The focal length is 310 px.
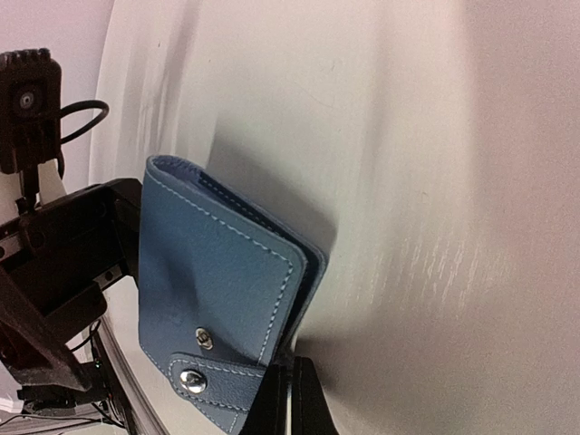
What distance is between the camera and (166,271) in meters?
0.111

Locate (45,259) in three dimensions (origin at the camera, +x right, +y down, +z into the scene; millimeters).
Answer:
(-117, 20, 122)

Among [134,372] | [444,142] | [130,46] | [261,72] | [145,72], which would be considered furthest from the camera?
[134,372]

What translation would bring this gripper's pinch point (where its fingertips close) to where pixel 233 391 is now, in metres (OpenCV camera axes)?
(-0.017, 0.008, 0.002)

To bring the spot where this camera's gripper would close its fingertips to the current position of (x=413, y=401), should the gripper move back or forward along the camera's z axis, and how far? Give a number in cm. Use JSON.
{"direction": "back", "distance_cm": 2.7}

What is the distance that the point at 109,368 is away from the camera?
361 millimetres

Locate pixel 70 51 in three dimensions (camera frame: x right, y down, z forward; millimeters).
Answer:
(-363, -284, 391)

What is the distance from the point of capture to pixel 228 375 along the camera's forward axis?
0.094 metres

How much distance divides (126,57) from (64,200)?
223 mm

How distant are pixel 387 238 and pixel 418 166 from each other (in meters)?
0.019

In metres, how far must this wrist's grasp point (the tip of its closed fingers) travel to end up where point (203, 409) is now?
0.042

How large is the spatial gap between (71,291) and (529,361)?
0.186 metres

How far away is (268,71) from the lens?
0.103m

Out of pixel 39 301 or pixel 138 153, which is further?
pixel 138 153

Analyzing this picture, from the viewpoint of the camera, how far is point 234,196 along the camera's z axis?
0.107m

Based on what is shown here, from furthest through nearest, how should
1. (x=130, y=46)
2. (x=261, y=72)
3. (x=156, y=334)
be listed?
(x=130, y=46), (x=156, y=334), (x=261, y=72)

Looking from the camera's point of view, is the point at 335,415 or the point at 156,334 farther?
the point at 156,334

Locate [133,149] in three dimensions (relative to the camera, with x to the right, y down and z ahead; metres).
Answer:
(-0.122, -0.056, 0.231)

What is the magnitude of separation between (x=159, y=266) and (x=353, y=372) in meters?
0.080

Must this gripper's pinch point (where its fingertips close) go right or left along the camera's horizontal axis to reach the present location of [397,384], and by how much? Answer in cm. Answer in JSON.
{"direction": "right", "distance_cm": 3.1}

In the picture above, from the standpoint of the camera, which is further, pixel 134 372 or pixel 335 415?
pixel 134 372

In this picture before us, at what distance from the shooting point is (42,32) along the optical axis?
1.146ft

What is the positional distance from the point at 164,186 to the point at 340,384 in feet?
0.284

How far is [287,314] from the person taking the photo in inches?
3.29

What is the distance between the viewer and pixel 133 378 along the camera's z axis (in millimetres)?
307

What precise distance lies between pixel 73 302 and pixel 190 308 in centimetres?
8.2

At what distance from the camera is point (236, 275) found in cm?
8.9
